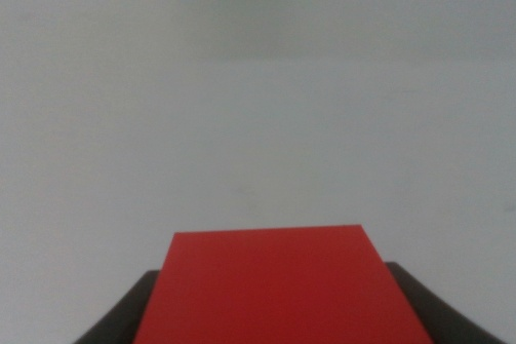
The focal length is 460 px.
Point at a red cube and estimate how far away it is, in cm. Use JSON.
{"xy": [277, 298], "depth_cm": 8.6}
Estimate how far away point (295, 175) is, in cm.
23.2
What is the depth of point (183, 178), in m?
0.230
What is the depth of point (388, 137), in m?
0.231
